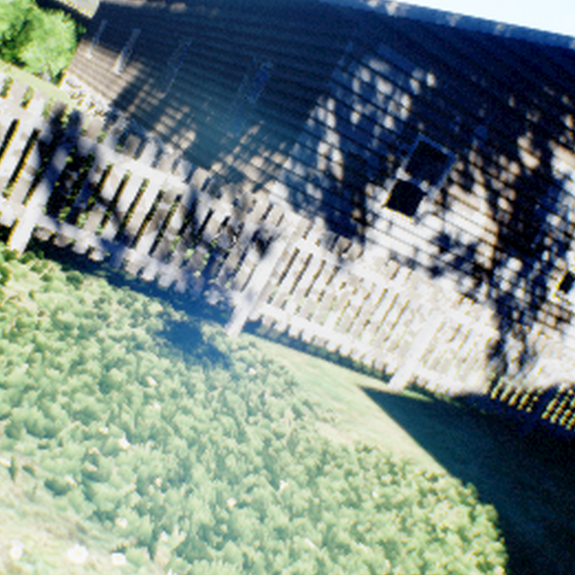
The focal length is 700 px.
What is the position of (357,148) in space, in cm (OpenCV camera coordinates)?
(117, -241, 1203)

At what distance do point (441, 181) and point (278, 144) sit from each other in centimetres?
321

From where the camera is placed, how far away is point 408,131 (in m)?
12.3

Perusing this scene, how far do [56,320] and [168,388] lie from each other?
991 millimetres

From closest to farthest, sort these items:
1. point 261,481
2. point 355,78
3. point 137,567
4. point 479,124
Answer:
point 137,567, point 261,481, point 355,78, point 479,124

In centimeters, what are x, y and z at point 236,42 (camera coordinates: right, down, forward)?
(-112, -532, 1479)

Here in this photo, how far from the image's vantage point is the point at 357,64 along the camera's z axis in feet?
37.4

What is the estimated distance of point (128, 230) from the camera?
670 cm

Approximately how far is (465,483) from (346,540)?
2.74 m

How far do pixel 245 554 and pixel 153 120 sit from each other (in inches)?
599

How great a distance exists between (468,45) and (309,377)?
7468 millimetres

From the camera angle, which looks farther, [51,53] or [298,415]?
[51,53]

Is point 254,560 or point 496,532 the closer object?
point 254,560

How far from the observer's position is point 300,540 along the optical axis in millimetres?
4230

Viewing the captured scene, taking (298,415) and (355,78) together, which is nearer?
(298,415)

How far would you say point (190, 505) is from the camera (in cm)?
386

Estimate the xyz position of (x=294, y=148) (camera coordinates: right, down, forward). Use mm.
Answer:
(79, -2319, 11497)

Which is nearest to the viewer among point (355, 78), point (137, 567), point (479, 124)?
point (137, 567)

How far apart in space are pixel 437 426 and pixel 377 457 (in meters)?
2.31

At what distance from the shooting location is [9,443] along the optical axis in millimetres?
3448

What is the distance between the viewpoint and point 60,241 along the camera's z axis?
21.2 ft

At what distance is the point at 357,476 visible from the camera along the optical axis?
5594 millimetres

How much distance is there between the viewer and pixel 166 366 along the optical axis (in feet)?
18.2
